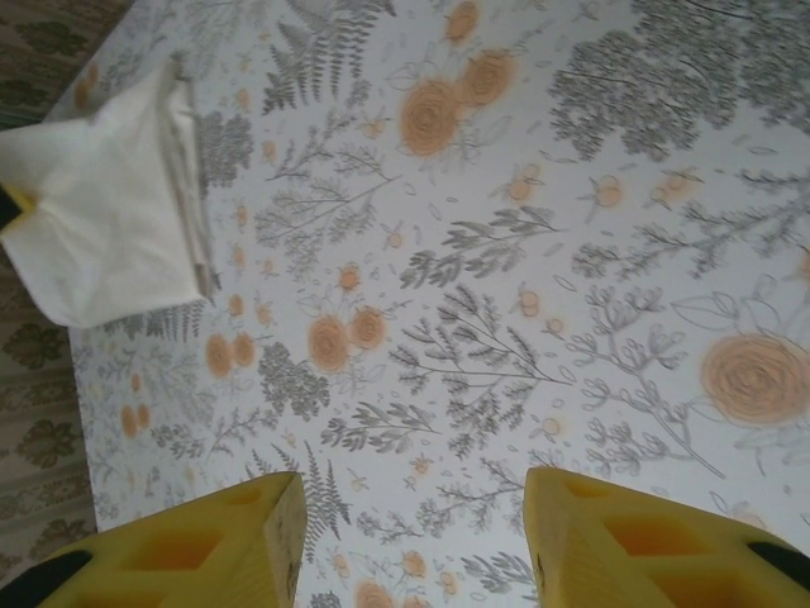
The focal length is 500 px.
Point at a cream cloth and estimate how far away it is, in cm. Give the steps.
Position in the image: (110, 246)
Edge pixels: (84, 117), (132, 313)
Size in pixels = sqrt((132 - 84)^2 + (313 - 117)^2) = 202 px
Physical size ≈ 21.7 cm
Depth = focal length * physical size / size in pixels = 500 * 21.7 / 202 = 53.7 cm
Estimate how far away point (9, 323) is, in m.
0.691
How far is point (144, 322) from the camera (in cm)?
53.6
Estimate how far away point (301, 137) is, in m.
0.370
